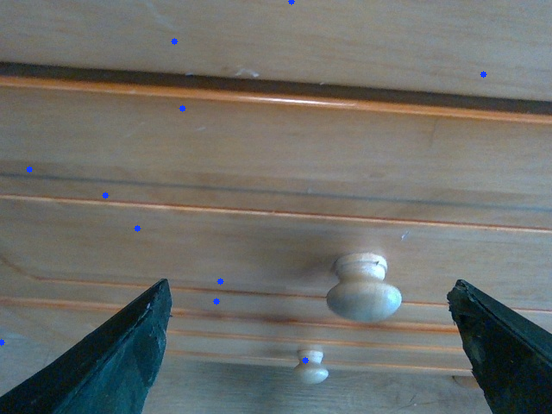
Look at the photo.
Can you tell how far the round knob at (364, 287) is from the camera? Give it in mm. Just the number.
110
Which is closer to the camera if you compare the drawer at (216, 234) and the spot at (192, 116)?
spot at (192, 116)
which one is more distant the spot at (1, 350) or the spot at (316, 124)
spot at (1, 350)
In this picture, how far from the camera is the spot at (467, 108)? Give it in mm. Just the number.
67
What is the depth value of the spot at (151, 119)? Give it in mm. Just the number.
72
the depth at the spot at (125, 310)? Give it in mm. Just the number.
82
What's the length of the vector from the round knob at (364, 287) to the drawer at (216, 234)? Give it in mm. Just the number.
50
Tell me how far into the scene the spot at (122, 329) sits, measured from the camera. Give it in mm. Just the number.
75
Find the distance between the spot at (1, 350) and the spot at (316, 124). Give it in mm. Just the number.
519
